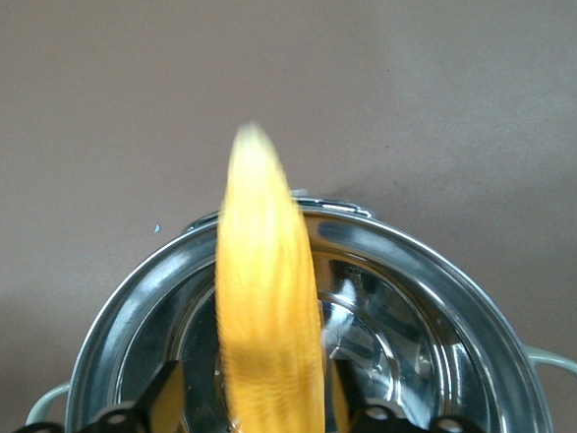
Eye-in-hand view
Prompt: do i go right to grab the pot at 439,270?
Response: yes

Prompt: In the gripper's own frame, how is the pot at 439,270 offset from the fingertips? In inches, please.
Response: right by 3.3; up by 1.7; forward by 0.7

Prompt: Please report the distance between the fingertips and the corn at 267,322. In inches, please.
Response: 0.9

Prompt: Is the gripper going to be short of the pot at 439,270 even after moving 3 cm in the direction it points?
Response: no

